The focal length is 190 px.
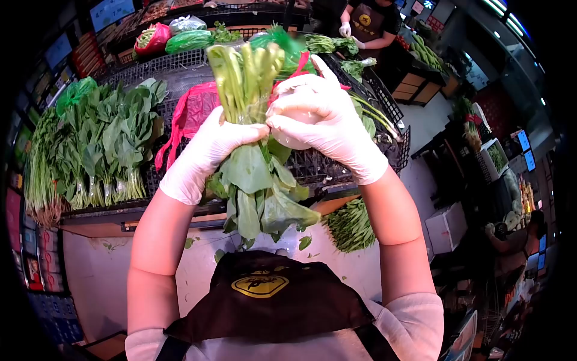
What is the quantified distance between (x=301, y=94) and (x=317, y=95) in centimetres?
1.6

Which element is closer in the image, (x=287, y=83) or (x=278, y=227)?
(x=287, y=83)

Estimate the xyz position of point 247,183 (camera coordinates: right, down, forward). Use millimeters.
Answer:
(-43, 4, 206)

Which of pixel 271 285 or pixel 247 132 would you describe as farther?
pixel 271 285

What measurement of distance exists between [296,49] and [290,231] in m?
1.15

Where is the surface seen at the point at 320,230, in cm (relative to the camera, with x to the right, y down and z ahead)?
(27.3, 38.4, 137.8)

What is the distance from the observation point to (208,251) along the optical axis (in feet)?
3.74

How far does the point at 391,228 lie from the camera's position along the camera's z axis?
0.23 m

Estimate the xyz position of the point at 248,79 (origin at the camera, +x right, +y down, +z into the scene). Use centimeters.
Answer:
(-4.1, -11.1, 17.8)

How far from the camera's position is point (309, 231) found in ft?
4.44

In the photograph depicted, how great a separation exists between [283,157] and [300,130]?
15.6cm

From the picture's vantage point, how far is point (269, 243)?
1266mm

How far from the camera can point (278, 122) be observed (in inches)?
7.34

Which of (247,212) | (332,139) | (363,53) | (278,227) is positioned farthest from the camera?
(363,53)

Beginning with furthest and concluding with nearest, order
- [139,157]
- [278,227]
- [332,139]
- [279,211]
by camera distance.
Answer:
[139,157] → [278,227] → [279,211] → [332,139]

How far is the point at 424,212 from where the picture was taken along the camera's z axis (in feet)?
5.38

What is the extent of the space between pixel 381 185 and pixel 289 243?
1.17 metres

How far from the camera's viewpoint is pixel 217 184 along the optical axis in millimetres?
234

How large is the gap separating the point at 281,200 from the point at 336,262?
127.5cm

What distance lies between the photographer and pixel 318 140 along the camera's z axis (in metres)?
0.18

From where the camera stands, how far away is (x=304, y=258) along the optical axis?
1260mm

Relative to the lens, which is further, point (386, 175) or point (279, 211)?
point (279, 211)

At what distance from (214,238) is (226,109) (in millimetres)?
1203
